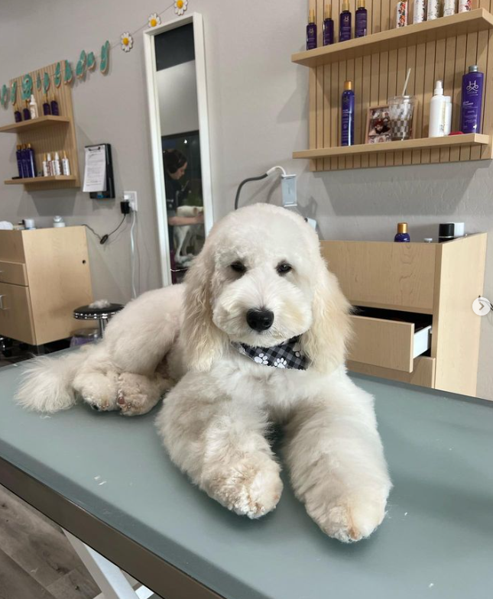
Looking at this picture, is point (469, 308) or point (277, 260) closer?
point (277, 260)

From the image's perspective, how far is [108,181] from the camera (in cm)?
334

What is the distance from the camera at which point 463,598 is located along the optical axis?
1.81 feet

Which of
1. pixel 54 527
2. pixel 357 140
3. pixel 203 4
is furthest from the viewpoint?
pixel 203 4

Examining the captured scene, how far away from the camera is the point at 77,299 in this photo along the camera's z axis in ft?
11.9

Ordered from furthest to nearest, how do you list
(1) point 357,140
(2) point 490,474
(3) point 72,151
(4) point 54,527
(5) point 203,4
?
(3) point 72,151 > (5) point 203,4 > (1) point 357,140 > (4) point 54,527 > (2) point 490,474

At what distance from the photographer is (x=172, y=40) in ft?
8.99

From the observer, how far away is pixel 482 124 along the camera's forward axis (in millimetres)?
1829

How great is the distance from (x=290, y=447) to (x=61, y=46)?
3680 mm

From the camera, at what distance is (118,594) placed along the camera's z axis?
975 millimetres

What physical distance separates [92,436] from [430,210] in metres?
1.68

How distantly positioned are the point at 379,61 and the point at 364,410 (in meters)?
1.70

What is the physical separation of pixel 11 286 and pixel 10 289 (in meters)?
0.03

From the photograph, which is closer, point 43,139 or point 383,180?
point 383,180

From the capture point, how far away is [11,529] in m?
1.71

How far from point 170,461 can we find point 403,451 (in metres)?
0.42

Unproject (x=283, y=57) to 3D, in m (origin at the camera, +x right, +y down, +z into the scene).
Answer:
(0.18, -1.18, 2.34)

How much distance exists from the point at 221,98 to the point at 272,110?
362 millimetres

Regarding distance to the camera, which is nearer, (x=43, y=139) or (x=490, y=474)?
(x=490, y=474)

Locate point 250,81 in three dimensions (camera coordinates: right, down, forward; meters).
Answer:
(0.02, -1.14, 2.49)

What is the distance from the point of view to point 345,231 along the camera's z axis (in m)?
2.31

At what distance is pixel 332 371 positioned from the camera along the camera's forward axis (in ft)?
2.91

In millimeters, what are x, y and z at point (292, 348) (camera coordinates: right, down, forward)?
(84, 89, 872)
